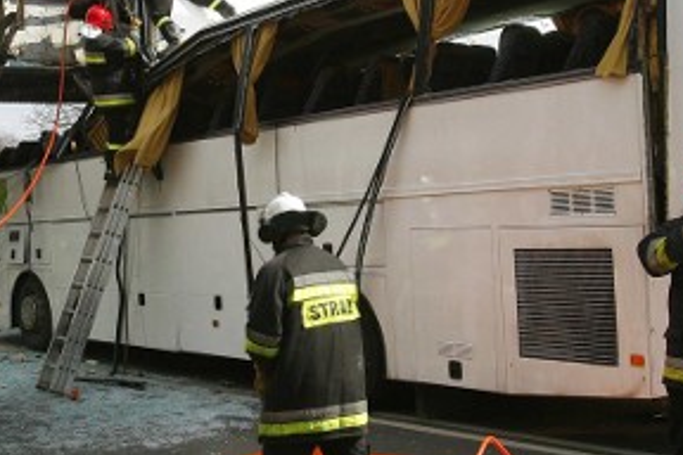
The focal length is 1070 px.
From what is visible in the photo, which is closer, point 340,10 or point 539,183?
point 539,183

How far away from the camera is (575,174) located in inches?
265

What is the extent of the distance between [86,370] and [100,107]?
289 centimetres

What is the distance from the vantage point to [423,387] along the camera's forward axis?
8288 mm

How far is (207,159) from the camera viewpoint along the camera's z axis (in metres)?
9.69

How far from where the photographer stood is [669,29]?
6.33 metres

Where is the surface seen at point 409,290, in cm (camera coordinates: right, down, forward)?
(48, 45, 780)

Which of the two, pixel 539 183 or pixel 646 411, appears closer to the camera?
pixel 539 183

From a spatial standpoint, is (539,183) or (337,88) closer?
(539,183)

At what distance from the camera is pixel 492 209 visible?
23.7 feet

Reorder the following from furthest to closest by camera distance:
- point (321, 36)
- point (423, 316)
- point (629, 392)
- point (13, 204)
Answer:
point (13, 204)
point (321, 36)
point (423, 316)
point (629, 392)

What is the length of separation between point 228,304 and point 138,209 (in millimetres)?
1778

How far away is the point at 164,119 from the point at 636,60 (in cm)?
481

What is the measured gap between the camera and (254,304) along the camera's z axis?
15.5 ft

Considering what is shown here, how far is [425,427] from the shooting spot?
7965 millimetres

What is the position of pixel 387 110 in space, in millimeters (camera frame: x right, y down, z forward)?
(334, -865, 7894)

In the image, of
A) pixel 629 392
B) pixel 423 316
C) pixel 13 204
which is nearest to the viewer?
pixel 629 392

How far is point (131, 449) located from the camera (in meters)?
7.64

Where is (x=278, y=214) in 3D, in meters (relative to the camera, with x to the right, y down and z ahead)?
(-0.29, -0.06, 4.93)

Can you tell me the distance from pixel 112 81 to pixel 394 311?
13.3 feet

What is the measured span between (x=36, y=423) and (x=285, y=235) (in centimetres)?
452

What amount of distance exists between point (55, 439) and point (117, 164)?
3227 millimetres

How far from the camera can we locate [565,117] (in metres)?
6.76
